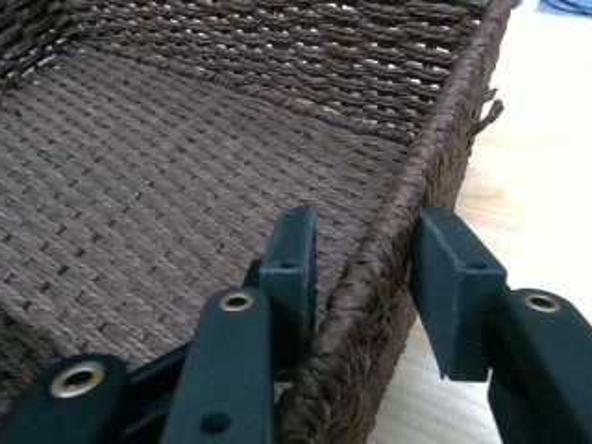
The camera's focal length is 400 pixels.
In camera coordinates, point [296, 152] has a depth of 10.8 in.
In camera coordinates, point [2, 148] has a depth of 12.3 in.
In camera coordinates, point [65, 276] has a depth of 9.3 in.
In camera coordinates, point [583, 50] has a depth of 12.7 in.
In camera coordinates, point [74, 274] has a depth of 9.3 in.
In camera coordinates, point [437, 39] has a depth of 8.3 in.
